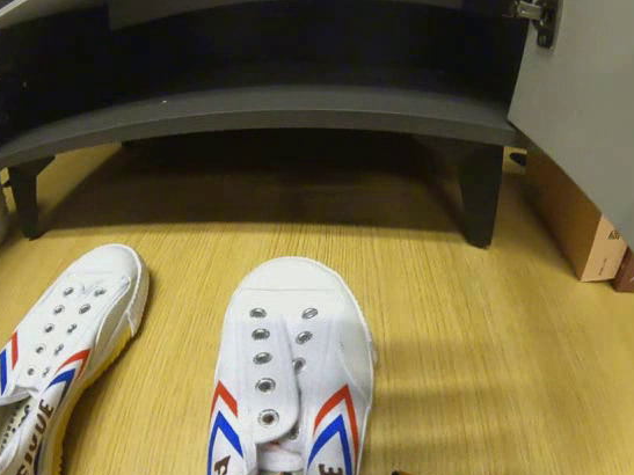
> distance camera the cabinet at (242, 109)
9.0 inches
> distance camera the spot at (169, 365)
7.9 inches
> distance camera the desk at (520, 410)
6.6 inches
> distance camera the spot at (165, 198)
13.9 inches
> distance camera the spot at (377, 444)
6.2 inches
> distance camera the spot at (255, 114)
8.9 inches
